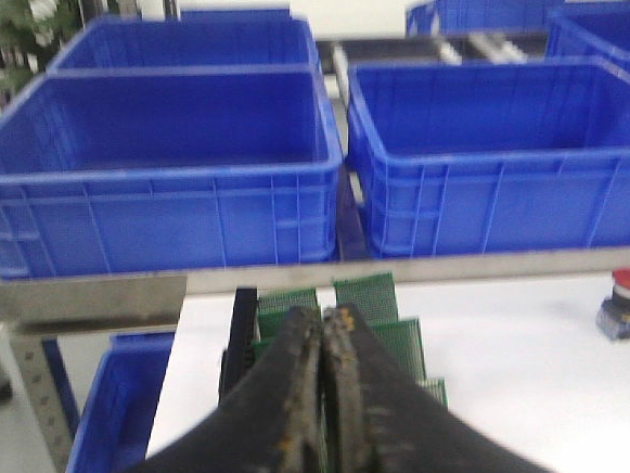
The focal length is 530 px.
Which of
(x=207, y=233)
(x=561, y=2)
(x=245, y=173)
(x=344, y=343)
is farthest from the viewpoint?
(x=561, y=2)

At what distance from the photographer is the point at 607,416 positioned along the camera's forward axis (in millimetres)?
498

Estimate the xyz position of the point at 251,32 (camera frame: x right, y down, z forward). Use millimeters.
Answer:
(-129, -412, 1065)

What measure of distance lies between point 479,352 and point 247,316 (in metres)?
0.26

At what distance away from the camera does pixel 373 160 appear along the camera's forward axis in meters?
0.63

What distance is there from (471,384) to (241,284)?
0.968ft

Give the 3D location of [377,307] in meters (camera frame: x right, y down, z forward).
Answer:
(0.063, 0.070, 0.530)

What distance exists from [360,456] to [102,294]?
64.5cm

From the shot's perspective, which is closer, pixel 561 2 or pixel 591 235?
pixel 591 235

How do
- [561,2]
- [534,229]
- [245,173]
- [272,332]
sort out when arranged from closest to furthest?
[272,332] → [245,173] → [534,229] → [561,2]

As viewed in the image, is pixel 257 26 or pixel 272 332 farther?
pixel 257 26

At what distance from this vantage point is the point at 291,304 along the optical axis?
513 mm

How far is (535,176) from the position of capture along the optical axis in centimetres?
61.6

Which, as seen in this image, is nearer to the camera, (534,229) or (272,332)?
(272,332)

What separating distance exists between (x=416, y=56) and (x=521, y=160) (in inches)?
37.84

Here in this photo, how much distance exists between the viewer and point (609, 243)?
69.4cm

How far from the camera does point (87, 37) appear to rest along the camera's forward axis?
0.95m

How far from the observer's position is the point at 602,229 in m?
0.68

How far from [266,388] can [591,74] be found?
0.94 m

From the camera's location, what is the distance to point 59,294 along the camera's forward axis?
65.7 cm

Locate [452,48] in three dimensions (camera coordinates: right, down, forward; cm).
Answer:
(37.8, -51.7, 144.7)

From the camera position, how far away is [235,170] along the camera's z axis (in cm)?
57.7

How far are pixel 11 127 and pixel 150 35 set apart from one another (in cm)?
44.6
